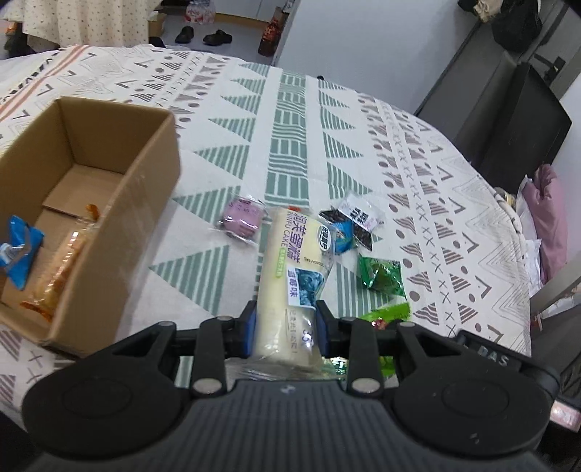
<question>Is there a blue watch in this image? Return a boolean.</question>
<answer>false</answer>
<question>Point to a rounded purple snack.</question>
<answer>(x=241, y=217)</answer>
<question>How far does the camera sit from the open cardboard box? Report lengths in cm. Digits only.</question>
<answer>19.5</answer>
